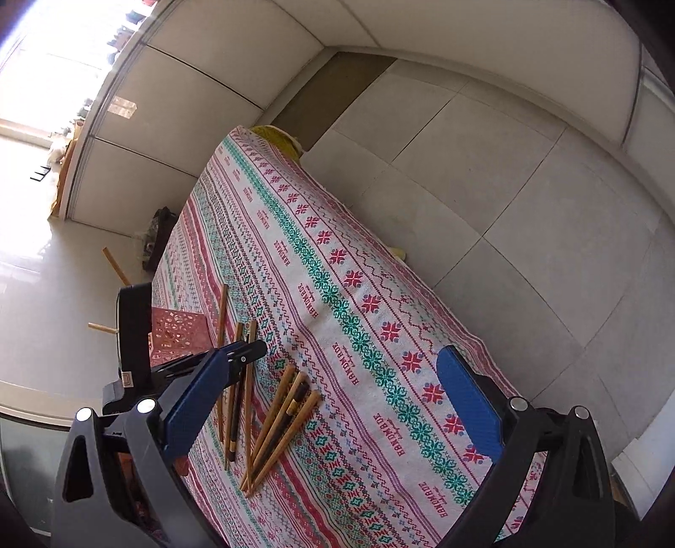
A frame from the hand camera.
### Tell me how far it is between the chopsticks at (274,425) and the point at (188,396).
203 mm

### How far would I have to move to get from the cloth-covered table at (379,295) to the pink holder at (177,332) in a straight line?
290 mm

### which one closer to camera, the dark bag at (157,236) or the chopsticks at (274,425)?
The chopsticks

### I want to know how far the point at (202,272) is from the point at (225,212).
112 mm

### Please compare the pink holder at (177,332) and the point at (335,408) and say which is nearer to the camera.
The point at (335,408)

### So how far away from us is the grey tiled floor at (484,189) in this picture?
443 mm

